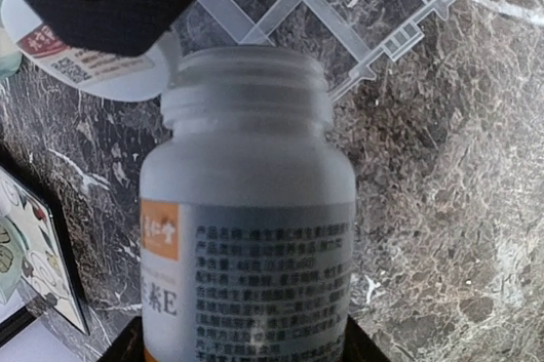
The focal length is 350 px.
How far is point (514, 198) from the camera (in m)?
0.094
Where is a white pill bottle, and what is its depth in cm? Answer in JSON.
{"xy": [250, 236], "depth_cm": 5.6}
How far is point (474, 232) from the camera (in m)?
0.107
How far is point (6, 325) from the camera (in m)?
0.570
